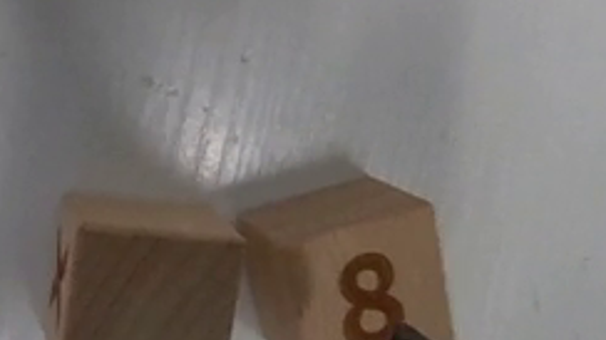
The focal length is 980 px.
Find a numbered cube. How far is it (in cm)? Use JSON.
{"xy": [341, 259], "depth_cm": 17.4}
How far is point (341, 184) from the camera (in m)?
0.20
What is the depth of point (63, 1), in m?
0.18
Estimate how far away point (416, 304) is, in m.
0.18
